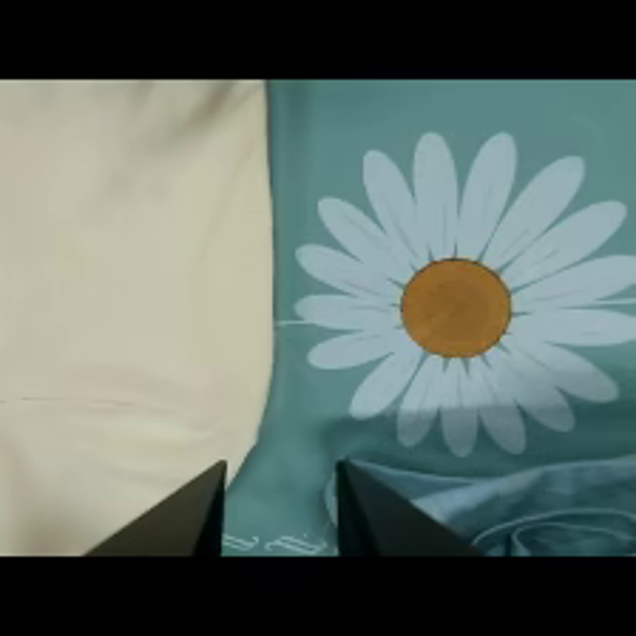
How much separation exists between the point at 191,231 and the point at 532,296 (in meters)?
0.13

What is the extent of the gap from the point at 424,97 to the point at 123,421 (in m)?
0.20

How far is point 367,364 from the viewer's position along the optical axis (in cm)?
26.4

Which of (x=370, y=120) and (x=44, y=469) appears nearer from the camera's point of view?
(x=370, y=120)

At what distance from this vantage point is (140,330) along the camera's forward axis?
29.0cm

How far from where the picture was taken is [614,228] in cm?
21.2

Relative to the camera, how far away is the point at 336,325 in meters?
0.26

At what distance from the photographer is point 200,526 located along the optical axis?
0.15m

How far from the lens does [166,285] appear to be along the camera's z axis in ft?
0.90

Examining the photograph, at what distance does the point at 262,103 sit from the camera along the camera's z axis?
22.7 cm

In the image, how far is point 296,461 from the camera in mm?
298

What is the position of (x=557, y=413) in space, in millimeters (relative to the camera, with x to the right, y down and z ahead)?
(105, 22, 243)

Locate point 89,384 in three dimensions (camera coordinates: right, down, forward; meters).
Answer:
(-0.090, 0.015, 0.315)

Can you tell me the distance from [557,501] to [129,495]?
0.21 m

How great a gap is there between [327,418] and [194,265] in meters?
0.09

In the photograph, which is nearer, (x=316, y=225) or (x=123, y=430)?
(x=316, y=225)

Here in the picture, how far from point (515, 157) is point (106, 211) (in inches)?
6.20

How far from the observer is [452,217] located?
0.23m

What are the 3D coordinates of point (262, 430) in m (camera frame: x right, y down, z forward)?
(-0.006, 0.035, 0.296)

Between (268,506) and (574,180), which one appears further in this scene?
(268,506)

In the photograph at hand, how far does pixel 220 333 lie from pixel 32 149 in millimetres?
106
